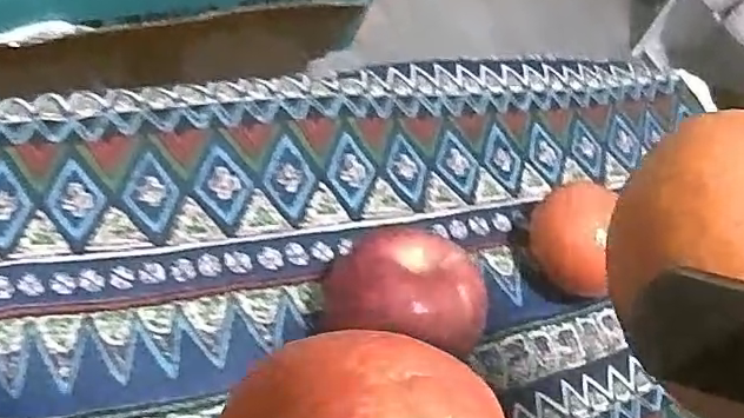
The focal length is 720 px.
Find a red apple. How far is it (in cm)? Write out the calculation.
Location: (402, 280)
Opposite edges: (329, 270), (487, 301)
Size in pixels = √((487 − 329)² + (301 − 270)²) = 161 px
Physical size ≈ 6.9 cm
Depth = focal length × physical size / size in pixels = 720 × 6.9 / 161 = 30.9 cm
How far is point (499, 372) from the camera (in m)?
0.366
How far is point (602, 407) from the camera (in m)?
0.374
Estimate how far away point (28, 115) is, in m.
0.317
